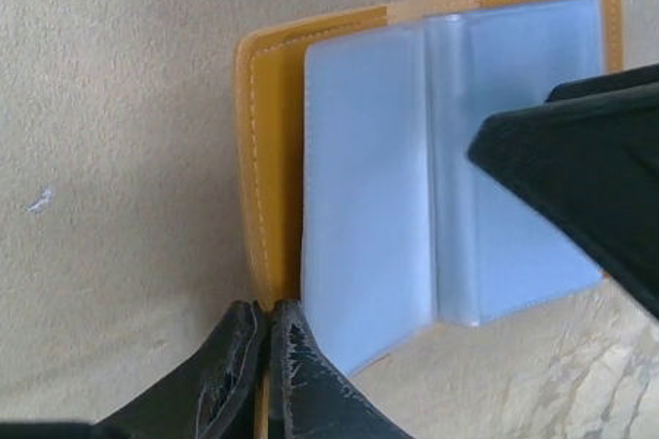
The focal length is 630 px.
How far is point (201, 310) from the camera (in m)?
0.170
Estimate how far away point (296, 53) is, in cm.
12.8
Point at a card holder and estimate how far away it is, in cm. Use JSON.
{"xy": [428, 248], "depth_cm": 18.6}
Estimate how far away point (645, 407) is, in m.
0.274
